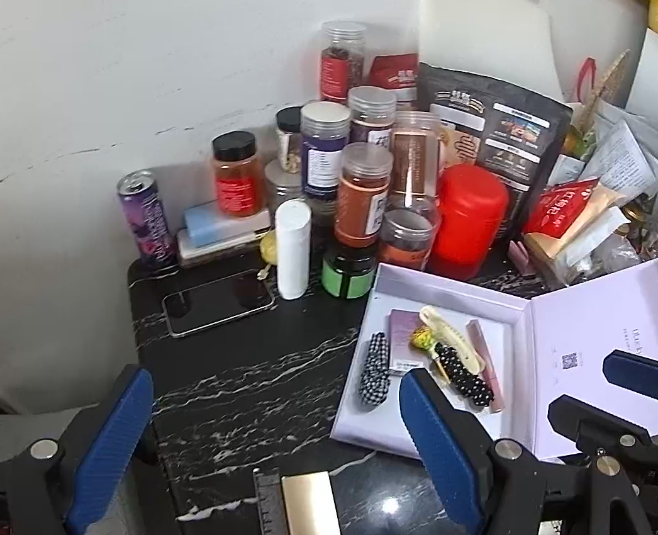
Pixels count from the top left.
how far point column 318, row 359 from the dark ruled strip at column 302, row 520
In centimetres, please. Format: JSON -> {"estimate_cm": 20.1}
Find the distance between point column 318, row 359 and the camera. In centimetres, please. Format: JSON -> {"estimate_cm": 46.1}
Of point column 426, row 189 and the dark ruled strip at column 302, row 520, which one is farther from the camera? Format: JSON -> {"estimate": "point column 426, row 189"}
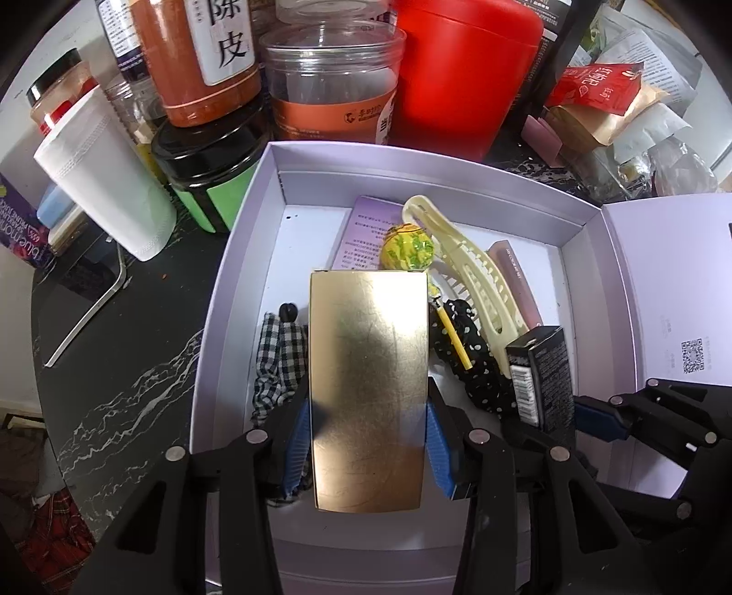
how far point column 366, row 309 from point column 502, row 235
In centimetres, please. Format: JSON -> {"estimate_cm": 13.5}
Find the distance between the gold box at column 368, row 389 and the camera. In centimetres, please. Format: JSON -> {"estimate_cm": 10.0}
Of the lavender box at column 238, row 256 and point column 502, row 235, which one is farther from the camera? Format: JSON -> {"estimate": "point column 502, row 235"}
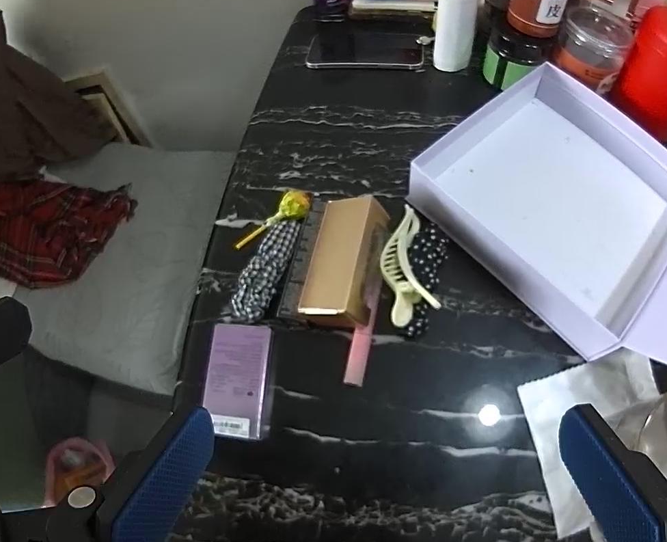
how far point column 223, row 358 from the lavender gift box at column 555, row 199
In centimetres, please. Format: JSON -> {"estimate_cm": 33.4}
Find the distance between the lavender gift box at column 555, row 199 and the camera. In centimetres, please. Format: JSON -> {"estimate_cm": 36.2}
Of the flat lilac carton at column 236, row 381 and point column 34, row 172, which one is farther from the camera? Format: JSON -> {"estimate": "point column 34, row 172"}
